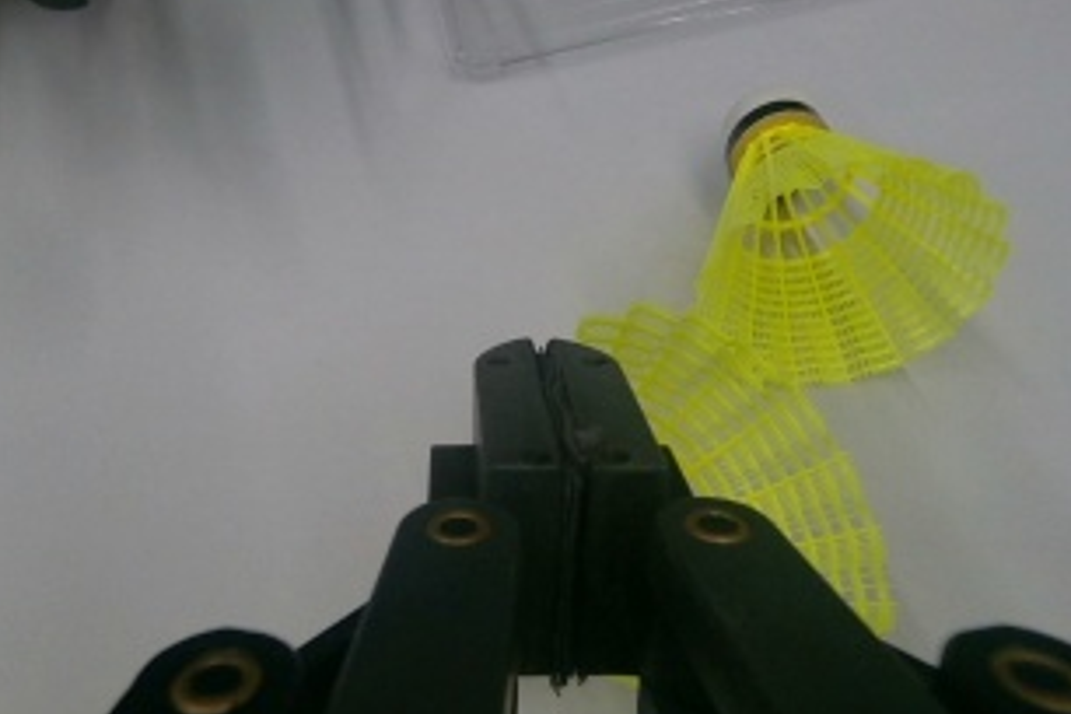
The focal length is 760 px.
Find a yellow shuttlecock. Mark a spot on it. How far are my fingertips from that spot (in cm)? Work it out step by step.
Where the fingertips would meet: pixel (534, 397), depth ≈ 11.2 cm
Yellow shuttlecock: pixel (859, 243), depth ≈ 19.4 cm
Ahead = object depth − fingertip depth = 19.4 − 11.2 = 8.2 cm
Right of the fingertips ≈ 9.0 cm
Down from the fingertips ≈ -3.5 cm
Distance = √(ahead² + right² + down²) = √(8.2² + 9.0² + (-3.5)²) = 12.7 cm
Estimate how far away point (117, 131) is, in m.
0.264
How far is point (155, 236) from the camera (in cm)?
23.9
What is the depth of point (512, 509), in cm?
8.3
